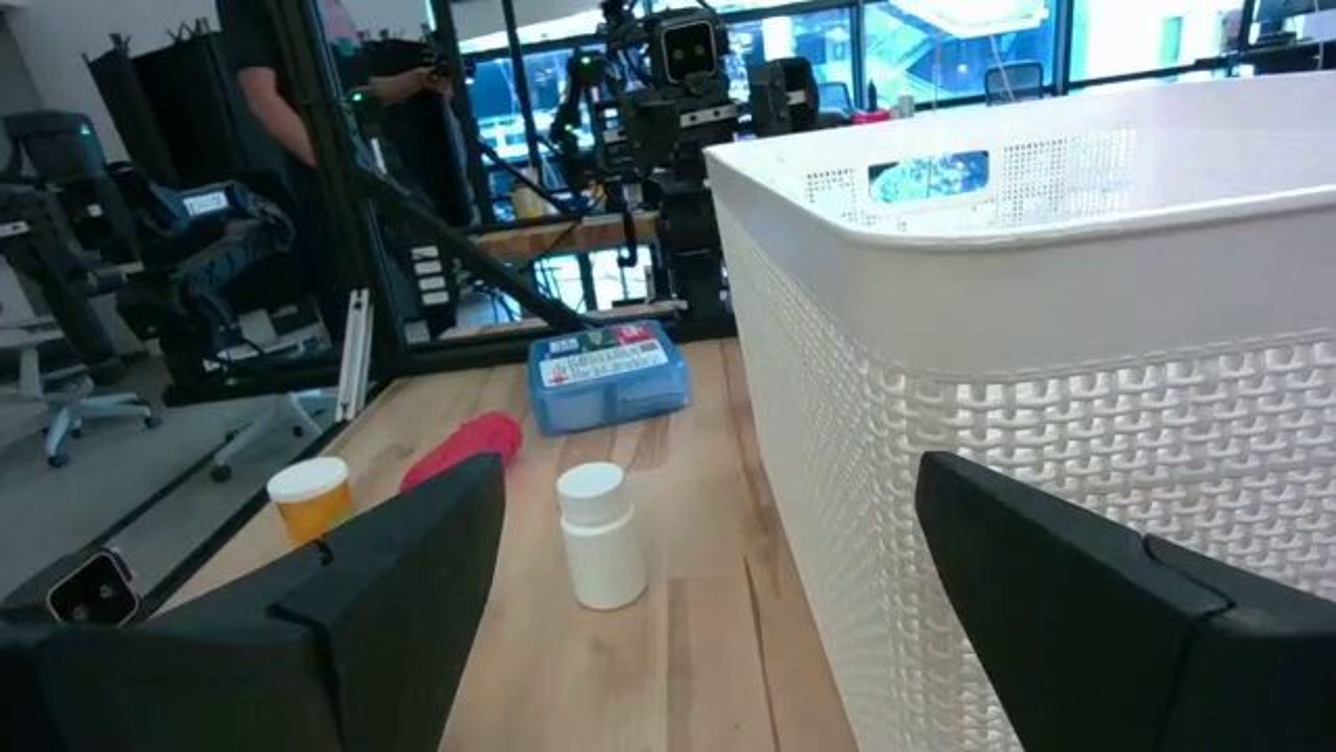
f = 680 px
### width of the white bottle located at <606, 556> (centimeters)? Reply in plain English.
The true width of the white bottle located at <606, 556> is 3.7 cm.

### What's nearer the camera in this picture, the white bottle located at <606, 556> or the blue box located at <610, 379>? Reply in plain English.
Between the white bottle located at <606, 556> and the blue box located at <610, 379>, the lens is nearest to the white bottle.

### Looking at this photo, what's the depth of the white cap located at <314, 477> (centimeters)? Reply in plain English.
In camera coordinates, the white cap located at <314, 477> has a depth of 42.0 cm.

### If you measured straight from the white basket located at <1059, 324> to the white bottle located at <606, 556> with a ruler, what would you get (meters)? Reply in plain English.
The Euclidean distance from the white basket located at <1059, 324> to the white bottle located at <606, 556> measures 0.279 m.

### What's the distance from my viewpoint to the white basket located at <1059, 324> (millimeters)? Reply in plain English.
From the lens, the white basket located at <1059, 324> is about 116 mm away.

